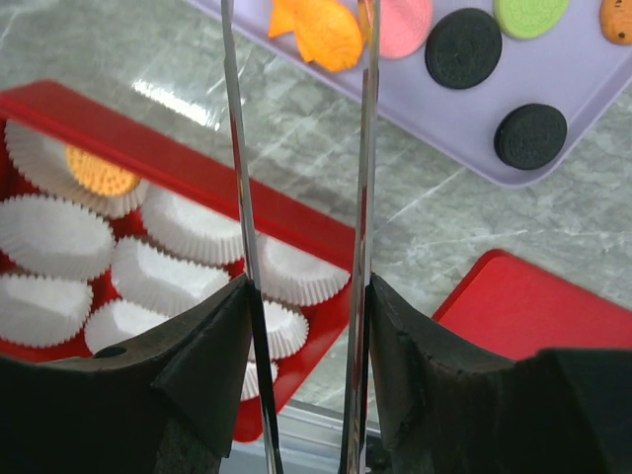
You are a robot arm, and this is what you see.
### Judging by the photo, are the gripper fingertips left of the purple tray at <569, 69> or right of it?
Left

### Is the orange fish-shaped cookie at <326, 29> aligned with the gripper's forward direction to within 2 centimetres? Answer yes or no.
No

